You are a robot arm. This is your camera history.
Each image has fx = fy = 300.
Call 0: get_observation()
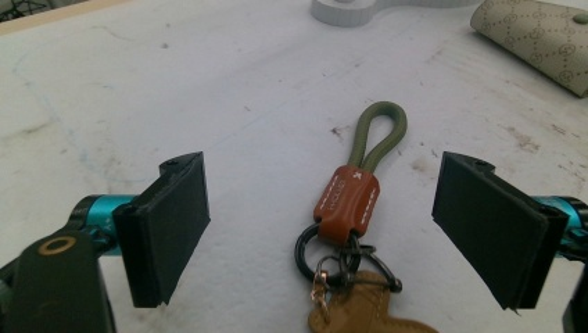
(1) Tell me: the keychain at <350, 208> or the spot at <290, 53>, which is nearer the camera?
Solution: keychain at <350, 208>
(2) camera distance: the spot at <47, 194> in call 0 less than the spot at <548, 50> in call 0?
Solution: yep
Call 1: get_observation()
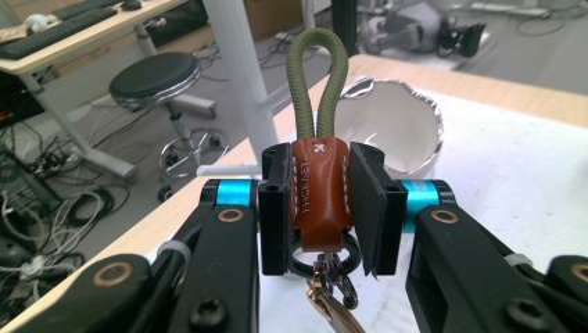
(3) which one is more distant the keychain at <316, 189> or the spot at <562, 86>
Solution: spot at <562, 86>
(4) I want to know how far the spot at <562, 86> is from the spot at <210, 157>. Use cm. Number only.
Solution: 173.1
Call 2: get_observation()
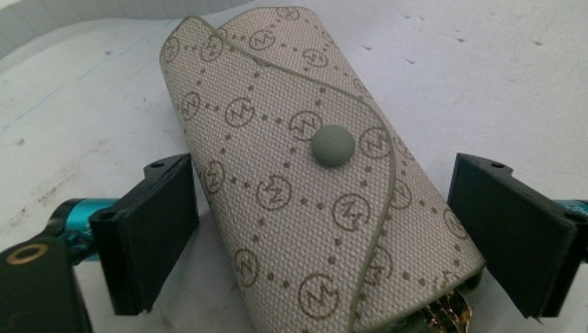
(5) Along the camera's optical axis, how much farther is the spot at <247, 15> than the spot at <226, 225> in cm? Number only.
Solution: 2.6
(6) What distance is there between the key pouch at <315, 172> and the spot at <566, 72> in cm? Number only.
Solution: 12.6
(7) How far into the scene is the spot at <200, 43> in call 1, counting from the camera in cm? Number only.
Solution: 249.4
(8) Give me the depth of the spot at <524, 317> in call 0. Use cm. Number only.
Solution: 12.1
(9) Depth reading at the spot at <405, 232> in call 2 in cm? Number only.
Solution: 6.8
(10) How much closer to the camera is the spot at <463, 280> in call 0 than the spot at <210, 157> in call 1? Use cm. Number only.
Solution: 130.2
